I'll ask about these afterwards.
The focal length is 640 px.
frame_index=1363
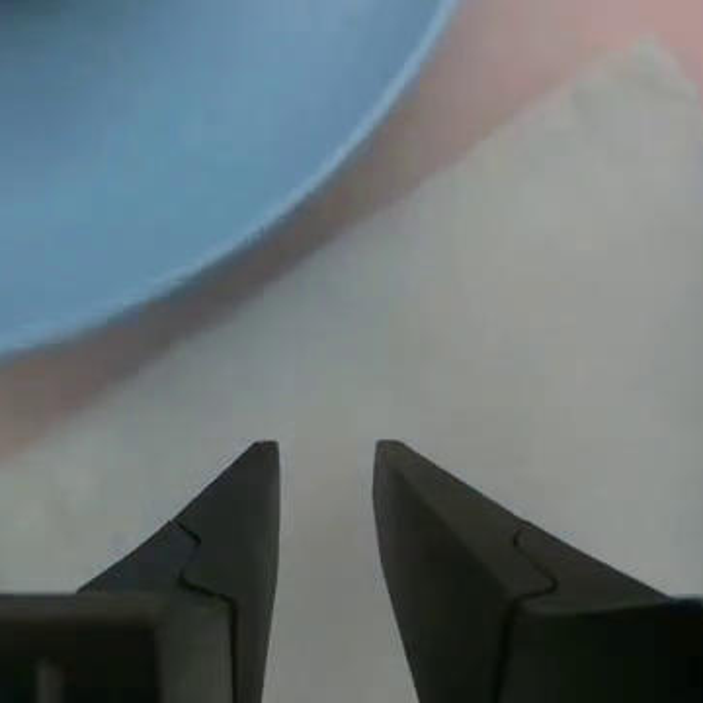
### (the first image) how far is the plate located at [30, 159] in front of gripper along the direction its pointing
69 millimetres

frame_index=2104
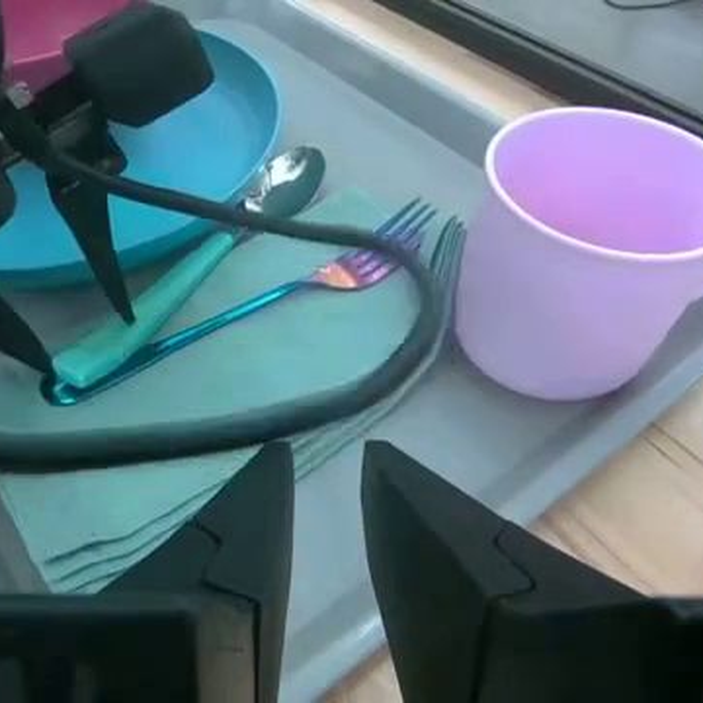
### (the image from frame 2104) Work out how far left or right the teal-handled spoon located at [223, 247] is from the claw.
left 33 millimetres

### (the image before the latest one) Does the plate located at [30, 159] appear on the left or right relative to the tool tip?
left

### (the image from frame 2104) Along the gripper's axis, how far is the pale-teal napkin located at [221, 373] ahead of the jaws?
166 millimetres

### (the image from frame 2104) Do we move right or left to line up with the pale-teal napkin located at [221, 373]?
left

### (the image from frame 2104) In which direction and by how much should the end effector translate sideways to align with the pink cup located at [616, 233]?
right 131 millimetres

